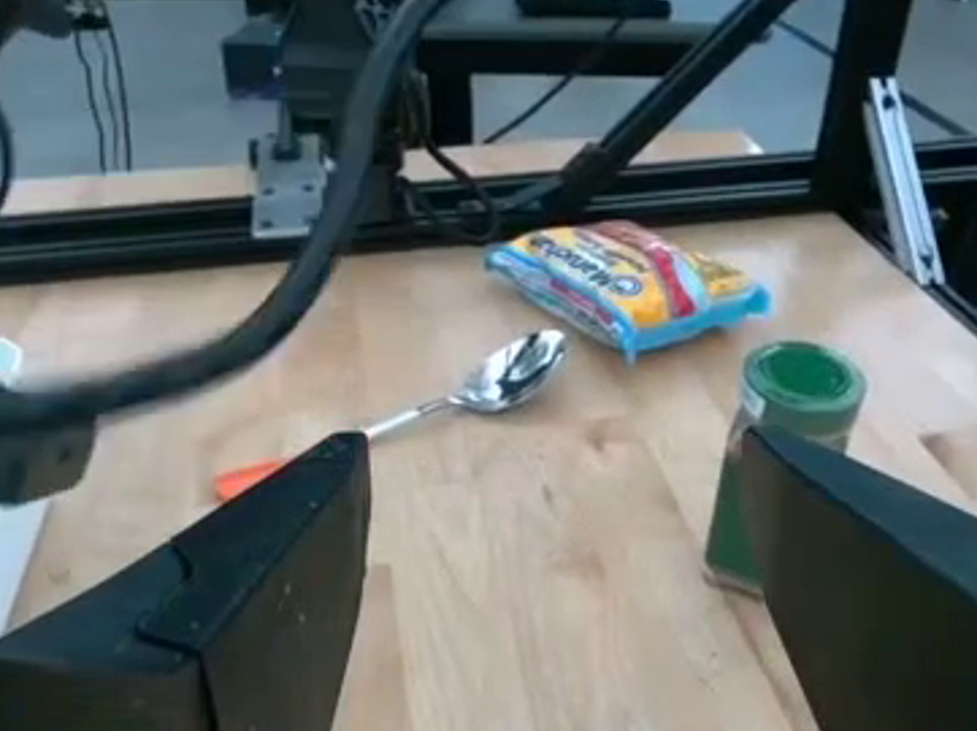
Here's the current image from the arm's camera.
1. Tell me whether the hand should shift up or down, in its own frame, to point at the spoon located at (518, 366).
down
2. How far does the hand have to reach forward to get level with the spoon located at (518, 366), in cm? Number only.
34.4
